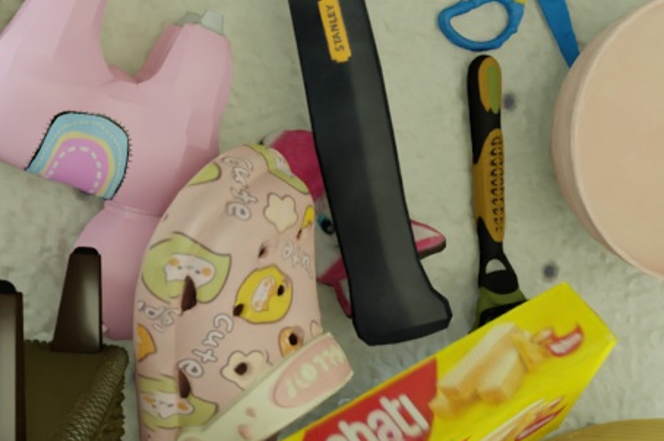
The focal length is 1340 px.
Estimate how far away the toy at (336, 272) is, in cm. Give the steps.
Endpoints: (262, 140), (445, 247)
Actual size ≈ 10.2 cm
Apparent size = √((445 − 262)² + (247 − 140)²) = 212 px
Depth = focal length × actual size / apparent size = 1340 × 10.2 / 212 = 64.5 cm
